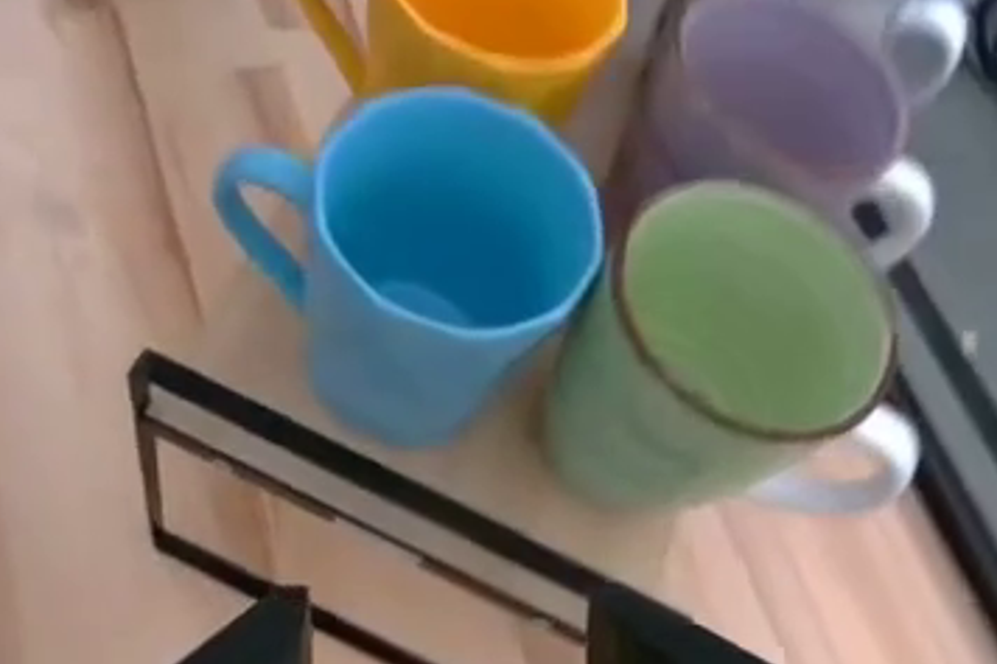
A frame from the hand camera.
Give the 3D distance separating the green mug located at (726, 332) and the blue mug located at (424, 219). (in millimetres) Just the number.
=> 109
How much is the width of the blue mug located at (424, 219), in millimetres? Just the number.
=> 97
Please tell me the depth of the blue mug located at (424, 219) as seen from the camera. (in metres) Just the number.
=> 0.314
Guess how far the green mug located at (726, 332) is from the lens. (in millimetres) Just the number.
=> 304
